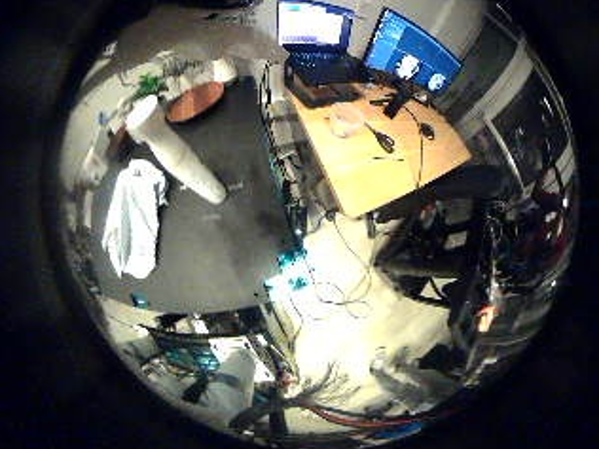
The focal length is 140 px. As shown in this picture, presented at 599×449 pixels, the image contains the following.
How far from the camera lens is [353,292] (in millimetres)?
1061

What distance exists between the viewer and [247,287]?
1.000ft

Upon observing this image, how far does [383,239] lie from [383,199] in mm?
934

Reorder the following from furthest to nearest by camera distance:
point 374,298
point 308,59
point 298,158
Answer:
1. point 298,158
2. point 374,298
3. point 308,59

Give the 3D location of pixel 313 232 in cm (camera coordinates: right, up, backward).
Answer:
(10.8, -6.1, -111.5)

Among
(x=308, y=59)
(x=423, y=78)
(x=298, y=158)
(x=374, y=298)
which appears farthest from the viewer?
(x=298, y=158)

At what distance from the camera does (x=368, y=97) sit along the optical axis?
0.482 meters

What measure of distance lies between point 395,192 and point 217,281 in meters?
0.542

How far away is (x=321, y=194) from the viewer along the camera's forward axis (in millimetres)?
1174

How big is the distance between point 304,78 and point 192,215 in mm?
502

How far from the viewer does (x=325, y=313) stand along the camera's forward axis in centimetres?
103.9

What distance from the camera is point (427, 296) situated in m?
1.049

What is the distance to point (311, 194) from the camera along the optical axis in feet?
3.876

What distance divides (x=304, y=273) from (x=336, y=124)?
419mm

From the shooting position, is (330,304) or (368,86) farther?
(330,304)

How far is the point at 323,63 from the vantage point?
1.025 feet

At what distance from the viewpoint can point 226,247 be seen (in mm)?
316

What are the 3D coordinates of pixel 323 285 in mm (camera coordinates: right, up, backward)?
(169, -472, -1078)

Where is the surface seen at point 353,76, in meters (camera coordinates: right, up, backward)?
(0.190, 0.544, -0.320)

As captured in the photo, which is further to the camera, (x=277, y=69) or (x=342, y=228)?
(x=342, y=228)

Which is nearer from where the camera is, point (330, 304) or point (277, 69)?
point (277, 69)

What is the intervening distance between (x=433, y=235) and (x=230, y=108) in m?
1.619

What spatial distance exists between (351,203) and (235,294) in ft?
1.166
